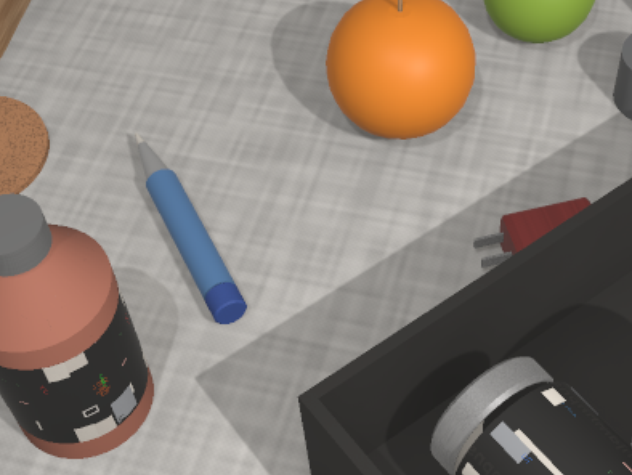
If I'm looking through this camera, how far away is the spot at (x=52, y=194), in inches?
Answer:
23.7 inches
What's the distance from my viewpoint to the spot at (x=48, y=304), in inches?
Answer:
16.9 inches
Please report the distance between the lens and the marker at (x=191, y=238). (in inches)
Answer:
21.8 inches
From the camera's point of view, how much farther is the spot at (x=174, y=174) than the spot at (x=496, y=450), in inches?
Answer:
6.6 inches
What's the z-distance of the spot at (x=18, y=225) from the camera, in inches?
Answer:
16.5 inches
